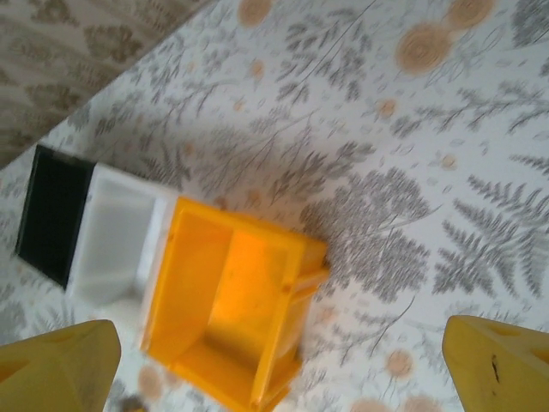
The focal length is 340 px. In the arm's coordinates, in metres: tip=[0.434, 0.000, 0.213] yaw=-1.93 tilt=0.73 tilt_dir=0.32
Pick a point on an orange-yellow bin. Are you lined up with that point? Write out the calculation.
Orange-yellow bin: pixel (241, 278)
Where the gripper would land, going straight down: (401, 273)
Error right in the picture ≈ -0.151 m
Error up in the picture ≈ -0.008 m
Picture right, in the arm's axes = (cos(yaw), sin(yaw)) = (cos(-1.93), sin(-1.93)) = (-0.352, -0.936)
Picture up, in the arm's axes = (-sin(yaw), cos(yaw)) = (0.936, -0.352)
Move = error right × picture right + error up × picture up = -0.151 × (-0.352, -0.936) + (-0.008) × (0.936, -0.352) = (0.046, 0.144) m
New position = tip + move = (0.434, 0.000) + (0.046, 0.144) = (0.480, 0.144) m
Distance to move = √(0.046² + 0.144²) = 0.151 m
Lined up (within 0.02 m)? 0.151 ≥ 0.02, so no
